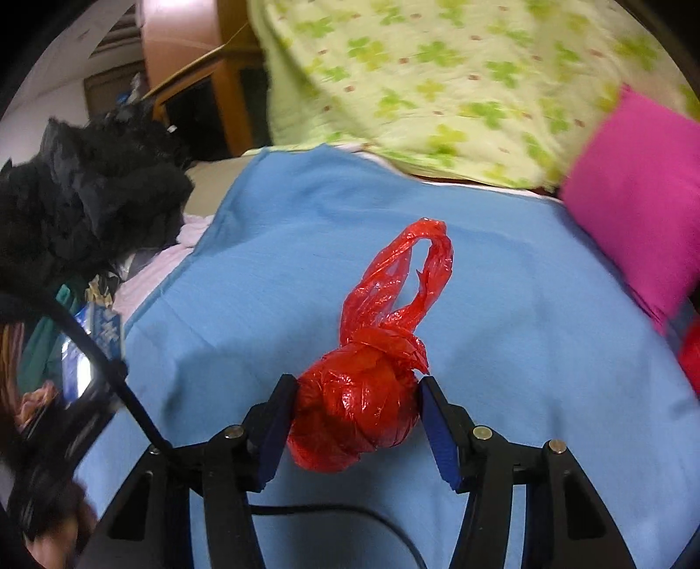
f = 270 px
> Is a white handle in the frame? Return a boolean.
false
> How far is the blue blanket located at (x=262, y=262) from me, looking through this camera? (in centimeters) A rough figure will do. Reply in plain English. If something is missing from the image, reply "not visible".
34 cm from the camera.
